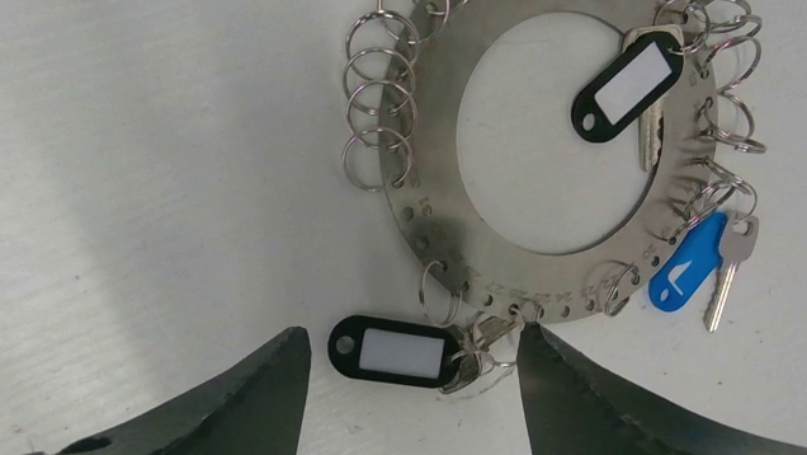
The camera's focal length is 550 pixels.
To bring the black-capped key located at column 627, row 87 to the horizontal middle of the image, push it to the left.
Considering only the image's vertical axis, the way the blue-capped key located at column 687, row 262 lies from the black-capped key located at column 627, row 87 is down.
